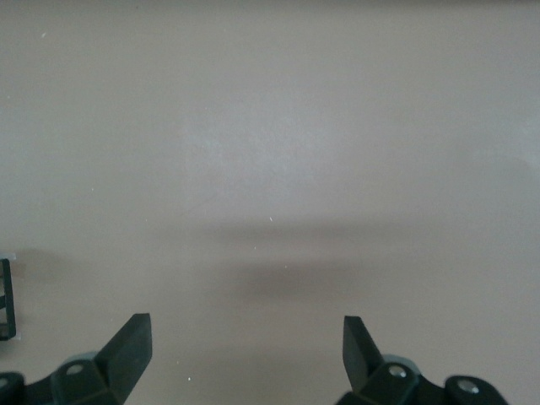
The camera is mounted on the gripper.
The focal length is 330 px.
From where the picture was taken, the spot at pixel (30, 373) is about 53.7 centimeters away.
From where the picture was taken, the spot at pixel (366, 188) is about 51.1 centimeters away.
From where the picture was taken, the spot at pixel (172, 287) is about 52.6 centimeters away.
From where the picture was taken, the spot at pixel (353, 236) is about 51.7 centimeters away.
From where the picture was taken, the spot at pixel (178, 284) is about 52.5 centimeters away.
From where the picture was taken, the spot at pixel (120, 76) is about 50.1 centimeters away.
